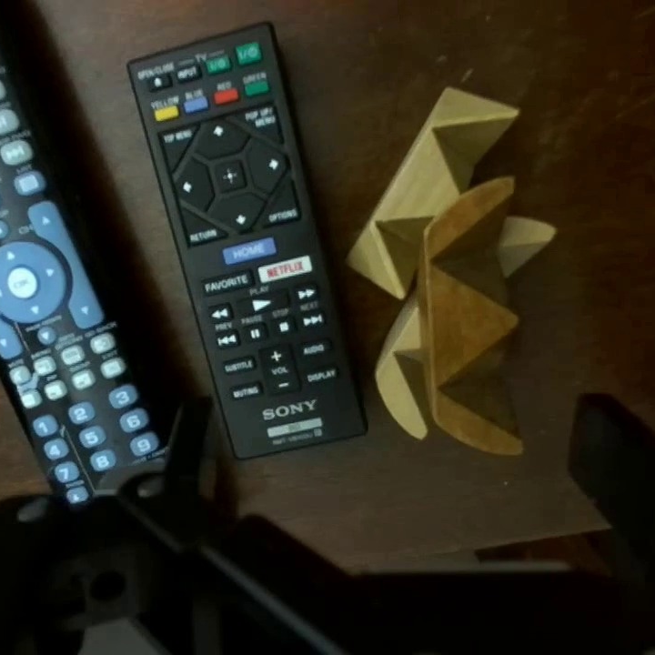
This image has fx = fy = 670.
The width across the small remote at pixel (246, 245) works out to four centimetres.
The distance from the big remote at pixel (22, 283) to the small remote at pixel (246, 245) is seven centimetres.
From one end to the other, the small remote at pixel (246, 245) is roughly thirteen centimetres.
